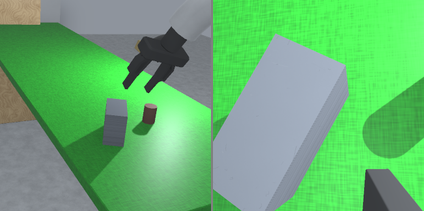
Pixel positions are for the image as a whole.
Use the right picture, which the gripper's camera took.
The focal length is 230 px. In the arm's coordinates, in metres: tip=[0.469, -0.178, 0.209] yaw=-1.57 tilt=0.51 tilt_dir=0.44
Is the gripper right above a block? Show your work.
Block: at (275, 127)
Going straight down, the gripper lands at: (325, 167)
Error right in the picture ≈ -0.021 m
Error up in the picture ≈ 0.031 m
Picture right, in the arm's axes = (cos(yaw), sin(yaw)) = (cos(-1.57), sin(-1.57)) = (0.001, -1.000)
Picture up, in the arm's axes = (-sin(yaw), cos(yaw)) = (1.000, 0.001)
Move = error right · picture right + error up · picture up = -0.021 · (0.001, -1.000) + 0.031 · (1.000, 0.001) = (0.031, 0.021) m
Goal = tip + move = (0.469, -0.178) + (0.031, 0.021) = (0.500, -0.157) m
Distance to move = √(0.031² + 0.021²) = 0.037 m
Lined up (within 0.02 m)? 0.037 ≥ 0.02, so no
